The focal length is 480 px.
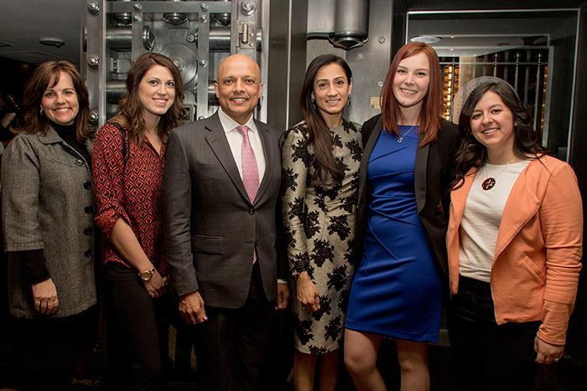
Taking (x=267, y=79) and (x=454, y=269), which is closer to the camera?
(x=454, y=269)

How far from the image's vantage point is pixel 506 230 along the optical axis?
59.5 inches

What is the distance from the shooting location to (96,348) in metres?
2.52

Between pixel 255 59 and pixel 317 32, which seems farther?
pixel 317 32

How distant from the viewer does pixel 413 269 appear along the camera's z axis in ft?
5.78

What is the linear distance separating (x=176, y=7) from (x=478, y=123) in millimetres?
1463

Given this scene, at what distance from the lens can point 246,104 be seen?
1.72 metres

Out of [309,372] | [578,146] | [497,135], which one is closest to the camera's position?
[497,135]

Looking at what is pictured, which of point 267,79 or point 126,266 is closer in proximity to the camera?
point 126,266

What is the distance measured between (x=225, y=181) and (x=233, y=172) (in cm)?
4

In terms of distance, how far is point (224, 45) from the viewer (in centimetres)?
226

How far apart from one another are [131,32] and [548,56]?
2.51 m

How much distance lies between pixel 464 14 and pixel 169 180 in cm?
238

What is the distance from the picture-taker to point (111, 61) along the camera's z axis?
2316mm

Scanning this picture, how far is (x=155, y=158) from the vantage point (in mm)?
1755

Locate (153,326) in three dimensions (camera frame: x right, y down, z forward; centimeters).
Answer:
(-50, 47, 174)

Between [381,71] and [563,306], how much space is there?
74.1 inches

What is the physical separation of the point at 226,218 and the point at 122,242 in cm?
37

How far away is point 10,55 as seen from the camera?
725 centimetres

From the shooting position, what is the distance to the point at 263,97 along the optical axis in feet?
7.36

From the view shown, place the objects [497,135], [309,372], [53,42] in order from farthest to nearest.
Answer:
1. [53,42]
2. [309,372]
3. [497,135]

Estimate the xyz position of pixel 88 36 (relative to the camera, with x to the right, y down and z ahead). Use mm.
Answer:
(-967, -751, 2270)

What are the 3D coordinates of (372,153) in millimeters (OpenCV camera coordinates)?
(302, -160, 1832)
